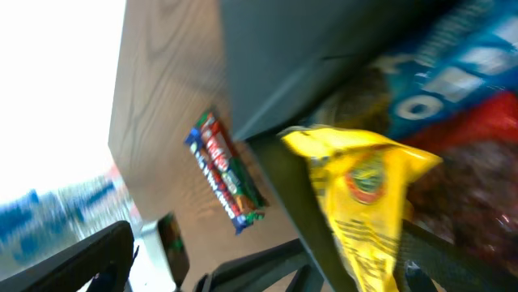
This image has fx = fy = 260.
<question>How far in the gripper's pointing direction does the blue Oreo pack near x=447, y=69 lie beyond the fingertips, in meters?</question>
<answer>0.046 meters</answer>
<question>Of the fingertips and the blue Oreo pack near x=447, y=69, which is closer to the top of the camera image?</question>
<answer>the blue Oreo pack near x=447, y=69</answer>
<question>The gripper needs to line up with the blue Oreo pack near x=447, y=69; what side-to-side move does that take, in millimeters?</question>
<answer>right by 83 millimeters</answer>
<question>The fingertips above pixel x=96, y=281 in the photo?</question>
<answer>yes</answer>
